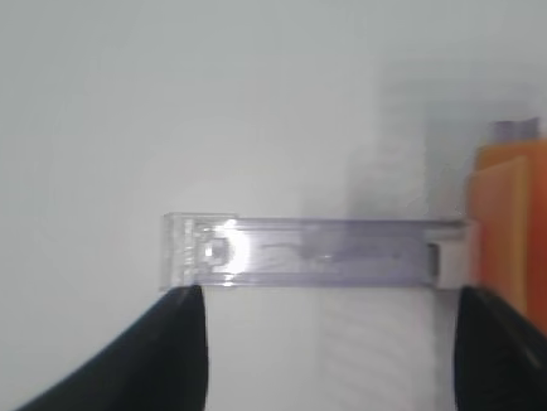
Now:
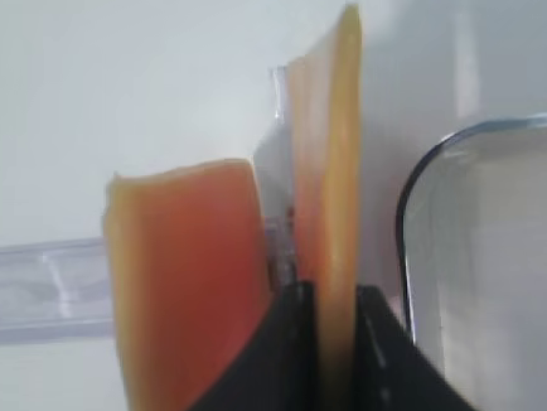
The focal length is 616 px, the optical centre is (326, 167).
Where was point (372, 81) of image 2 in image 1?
out of view
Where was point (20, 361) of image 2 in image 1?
[278, 302]
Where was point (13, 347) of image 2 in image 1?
[275, 291]
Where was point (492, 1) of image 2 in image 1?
out of view
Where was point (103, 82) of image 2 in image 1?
[379, 113]
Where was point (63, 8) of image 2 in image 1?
[360, 62]
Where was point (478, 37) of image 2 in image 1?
out of view
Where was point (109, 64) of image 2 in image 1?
[384, 102]
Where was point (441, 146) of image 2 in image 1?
out of view
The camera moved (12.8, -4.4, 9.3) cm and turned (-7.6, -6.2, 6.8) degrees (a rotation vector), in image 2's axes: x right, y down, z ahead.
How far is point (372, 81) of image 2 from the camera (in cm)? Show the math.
Same point in image 1: out of view, so can't triangulate
Depth ~ 19.5 cm
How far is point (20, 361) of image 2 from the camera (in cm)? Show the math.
Same point in image 1: (278, 302)
Lens distortion: small
With the camera's turn undone = (278, 302) rotated by (7.6, 6.2, -6.8) degrees = (356, 219)
Shift in x = 356 - 20 = 336 px
Pixels from centre = 356 - 326 = 30 px
Depth = (focal length * move right - pixels from centre * move ahead) / shift = (616 * 12.8 - 30 * 9.3) / 336 = (7884.8 - 279) / 336 = 7605.8 / 336 = 22.6 cm
